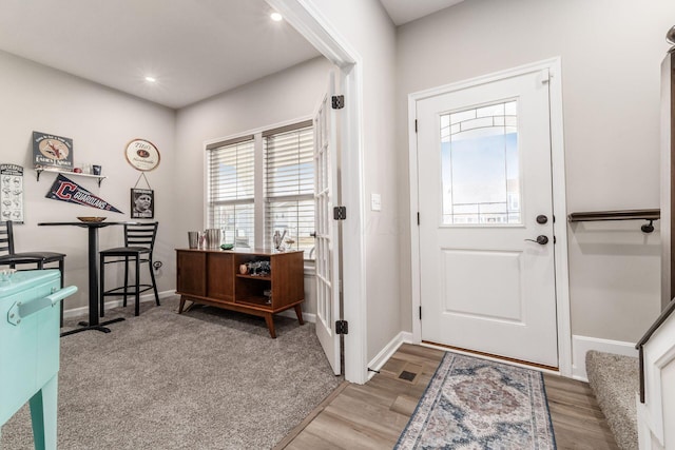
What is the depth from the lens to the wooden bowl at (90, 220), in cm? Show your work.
Opposite edges: (77, 218), (106, 218)
True span across the view ~ 29.2 cm
Apparent span = 106 - 77 = 29 px
Focal length ~ 290 px
Depth = focal length * true span / apparent span = 290 * 29.2 / 29 = 292.0 cm
